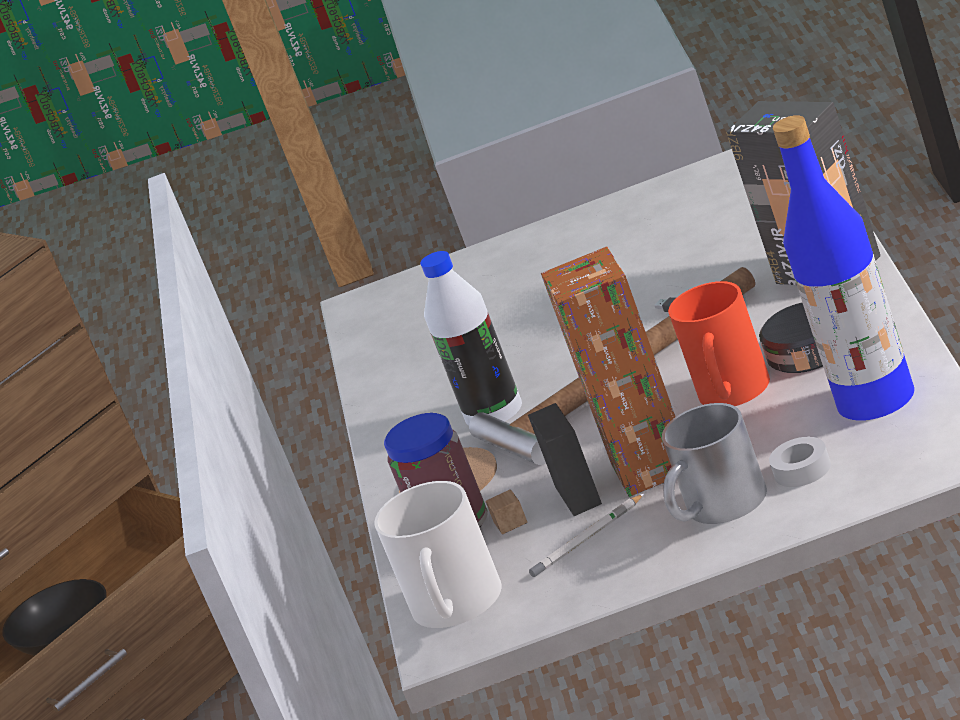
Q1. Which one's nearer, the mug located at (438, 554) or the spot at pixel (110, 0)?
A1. The mug located at (438, 554)

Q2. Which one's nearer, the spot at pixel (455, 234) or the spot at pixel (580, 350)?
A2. The spot at pixel (580, 350)

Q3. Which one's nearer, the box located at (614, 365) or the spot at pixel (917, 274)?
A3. The box located at (614, 365)

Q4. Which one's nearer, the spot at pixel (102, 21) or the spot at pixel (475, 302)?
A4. The spot at pixel (475, 302)

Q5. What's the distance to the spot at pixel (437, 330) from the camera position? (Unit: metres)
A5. Roughly 3.04 meters

